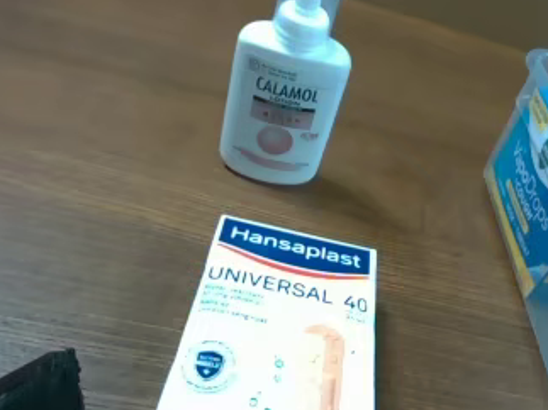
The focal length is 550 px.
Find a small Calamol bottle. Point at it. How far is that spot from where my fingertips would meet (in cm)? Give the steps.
Where the fingertips would meet: at (344, 380), depth ≈ 9.5 cm
Small Calamol bottle: at (290, 63), depth ≈ 28.7 cm
Forward = object depth − fingertip depth = 28.7 − 9.5 = 19.2 cm
Right of the fingertips ≈ -3.0 cm
Down from the fingertips ≈ -9.8 cm
Total distance = √(forward² + right² + down²) = √(19.2² + (-3.0)² + (-9.8)²) = 21.8 cm
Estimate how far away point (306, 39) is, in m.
0.281
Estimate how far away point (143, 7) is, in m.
0.463
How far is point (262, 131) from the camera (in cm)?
31.8
